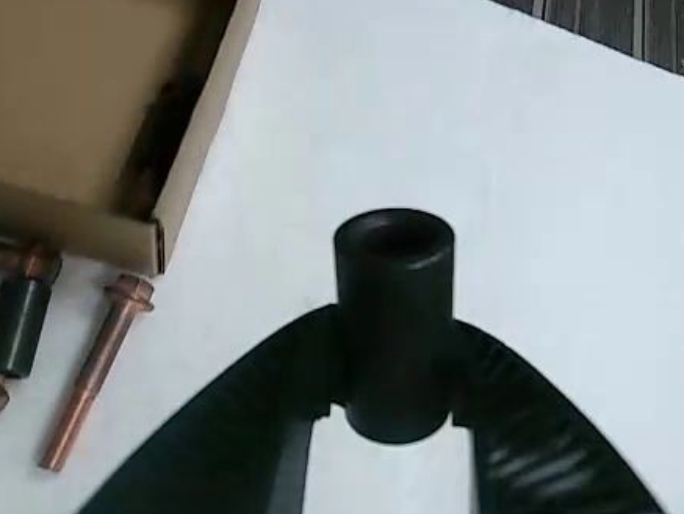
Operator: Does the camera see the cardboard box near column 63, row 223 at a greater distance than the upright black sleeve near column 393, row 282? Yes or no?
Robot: Yes.
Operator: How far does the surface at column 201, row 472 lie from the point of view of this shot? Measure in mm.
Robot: 95
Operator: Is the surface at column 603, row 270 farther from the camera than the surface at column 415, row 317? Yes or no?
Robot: Yes.
